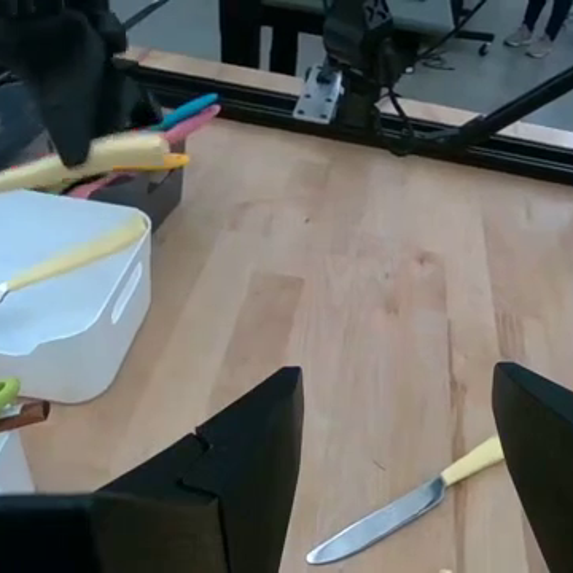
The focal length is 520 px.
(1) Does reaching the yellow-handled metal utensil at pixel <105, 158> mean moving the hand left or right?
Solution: Left, judging by the image.
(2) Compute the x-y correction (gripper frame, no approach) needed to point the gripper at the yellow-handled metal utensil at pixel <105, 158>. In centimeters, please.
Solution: You'd move 14.4 centimeters to the left and 2.8 centimeters up.
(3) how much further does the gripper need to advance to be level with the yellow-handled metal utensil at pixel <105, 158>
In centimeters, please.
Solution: Roughly 19.6 centimeters.
